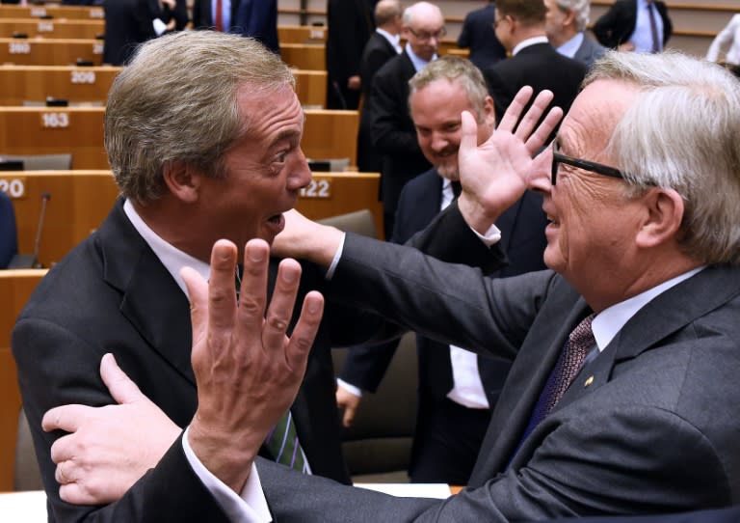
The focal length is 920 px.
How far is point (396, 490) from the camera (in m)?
1.697
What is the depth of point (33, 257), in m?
3.975
